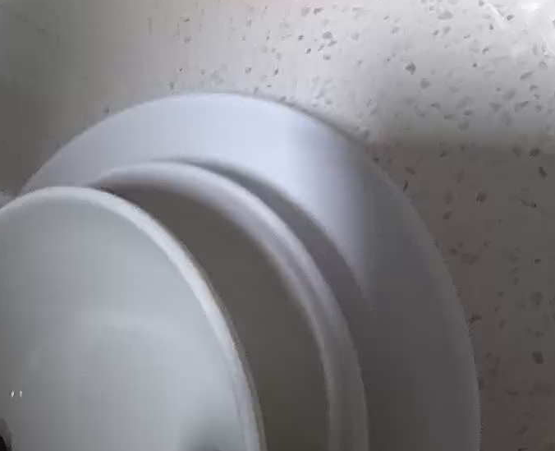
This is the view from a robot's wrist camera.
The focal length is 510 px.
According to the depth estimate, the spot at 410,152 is 14.8 centimeters from the camera.
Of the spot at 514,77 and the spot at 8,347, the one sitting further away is the spot at 8,347.
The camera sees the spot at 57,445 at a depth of 15.3 centimeters.
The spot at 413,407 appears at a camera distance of 11.1 centimeters.
